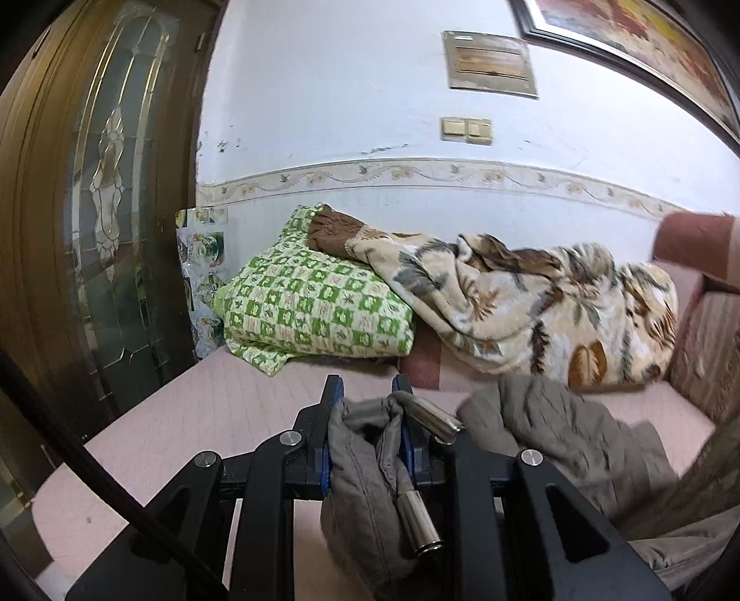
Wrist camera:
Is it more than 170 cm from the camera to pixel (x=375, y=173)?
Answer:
No.
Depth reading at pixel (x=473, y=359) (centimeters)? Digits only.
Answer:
58.0
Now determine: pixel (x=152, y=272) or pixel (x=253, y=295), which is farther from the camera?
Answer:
pixel (x=152, y=272)
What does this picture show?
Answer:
A black gripper holds a grey-brown padded garment over a pink seat or bed, with a green and white bundle and a patterned blanket piled against the wall behind.
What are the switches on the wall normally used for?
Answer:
They are normally used to turn lights on and off.
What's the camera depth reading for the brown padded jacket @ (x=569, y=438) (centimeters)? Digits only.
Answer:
29.7
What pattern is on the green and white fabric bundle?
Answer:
It has a checked pattern with small leafy motifs in the squares.
